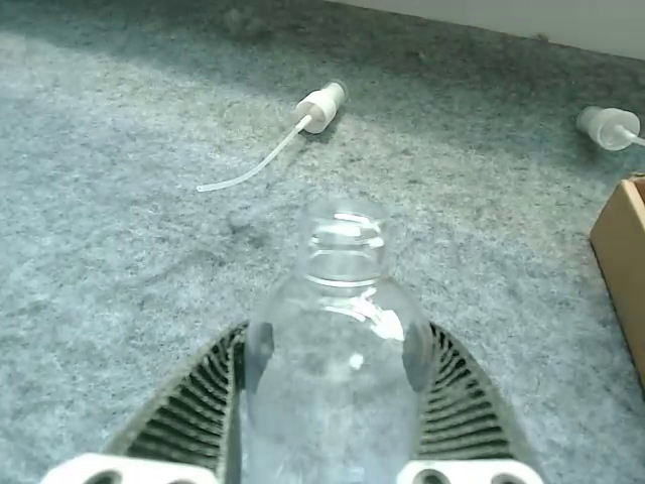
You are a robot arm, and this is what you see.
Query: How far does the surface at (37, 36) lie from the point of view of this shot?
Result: ~38.1 centimeters.
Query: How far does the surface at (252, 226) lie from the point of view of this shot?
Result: ~25.2 centimeters.
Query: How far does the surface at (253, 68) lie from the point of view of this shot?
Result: ~35.5 centimeters.
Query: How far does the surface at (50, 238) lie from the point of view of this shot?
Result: ~24.4 centimeters.
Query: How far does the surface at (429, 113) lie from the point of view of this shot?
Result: ~32.1 centimeters.
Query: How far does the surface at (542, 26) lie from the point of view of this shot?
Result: ~37.8 centimeters.
